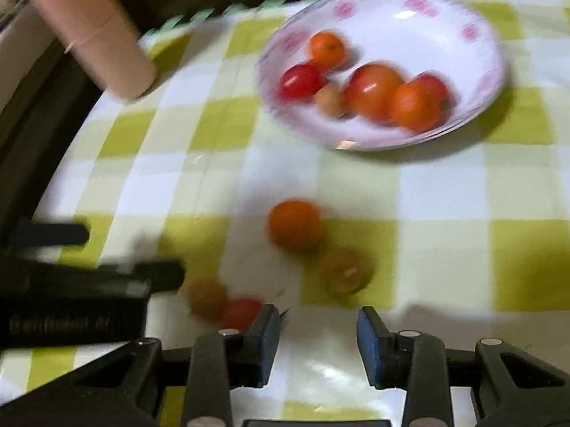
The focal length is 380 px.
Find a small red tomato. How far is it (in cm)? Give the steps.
Location: (300, 82)
Edge pixels: (279, 81), (325, 81)
Span in pixels = 325 - 279 = 46 px
True span: about 3.3 cm
Distance = focal length * true span / span in pixels = 380 * 3.3 / 46 = 27.3 cm
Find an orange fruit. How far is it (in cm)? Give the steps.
Location: (294, 220)
Edge pixels: (292, 198), (298, 251)
Span in pixels = sqrt((298 - 292)^2 + (251 - 198)^2) = 53 px
True span: about 3.1 cm
Distance = focal length * true span / span in pixels = 380 * 3.1 / 53 = 22.2 cm
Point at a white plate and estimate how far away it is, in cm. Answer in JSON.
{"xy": [413, 28], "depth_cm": 28.6}
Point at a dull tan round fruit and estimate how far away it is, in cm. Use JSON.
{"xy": [207, 295], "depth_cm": 22.2}
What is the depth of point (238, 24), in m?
0.360
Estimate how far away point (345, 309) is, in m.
0.217
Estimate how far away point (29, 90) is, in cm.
30.7
